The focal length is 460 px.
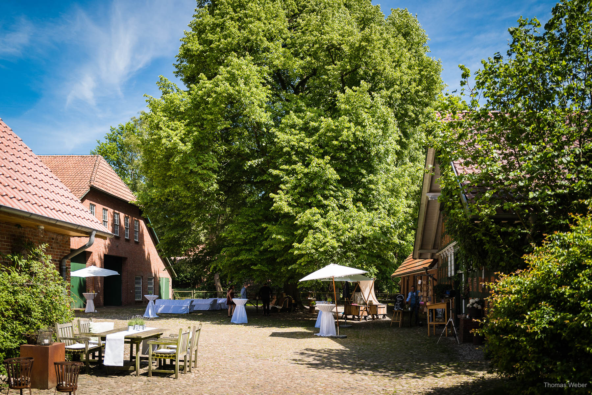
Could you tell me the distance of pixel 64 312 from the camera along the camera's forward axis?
8.73 meters

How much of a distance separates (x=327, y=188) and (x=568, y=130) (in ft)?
38.2

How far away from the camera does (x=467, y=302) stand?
47.3ft

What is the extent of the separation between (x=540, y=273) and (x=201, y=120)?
17.5 m

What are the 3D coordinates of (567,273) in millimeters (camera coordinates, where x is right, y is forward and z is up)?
(3263, 5555, -909)

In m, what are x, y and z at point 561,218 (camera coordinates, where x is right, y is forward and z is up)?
(4.52, 7.87, -0.36)

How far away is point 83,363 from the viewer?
8.87 meters

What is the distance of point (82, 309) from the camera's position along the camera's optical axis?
2402cm

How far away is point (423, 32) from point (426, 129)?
1827cm

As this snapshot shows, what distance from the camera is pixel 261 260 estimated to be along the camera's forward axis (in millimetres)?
20812

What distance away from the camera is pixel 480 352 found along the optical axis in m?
11.2

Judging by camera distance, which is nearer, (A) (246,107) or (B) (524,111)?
(B) (524,111)

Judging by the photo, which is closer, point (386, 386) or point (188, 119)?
point (386, 386)

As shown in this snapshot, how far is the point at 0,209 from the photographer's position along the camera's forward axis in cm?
695

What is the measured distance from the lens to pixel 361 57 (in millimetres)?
21625

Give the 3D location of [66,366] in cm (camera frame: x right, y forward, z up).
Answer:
(-329, 664, -243)

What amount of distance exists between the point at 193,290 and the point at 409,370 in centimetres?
3120

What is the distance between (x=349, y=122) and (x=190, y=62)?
30.8 ft

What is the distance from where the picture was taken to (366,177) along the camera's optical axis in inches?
778

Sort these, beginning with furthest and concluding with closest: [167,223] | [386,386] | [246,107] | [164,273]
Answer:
[164,273] > [167,223] > [246,107] > [386,386]

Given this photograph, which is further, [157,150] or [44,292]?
[157,150]

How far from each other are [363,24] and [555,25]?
18.5 meters

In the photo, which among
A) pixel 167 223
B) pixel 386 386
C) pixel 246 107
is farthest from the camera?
pixel 167 223
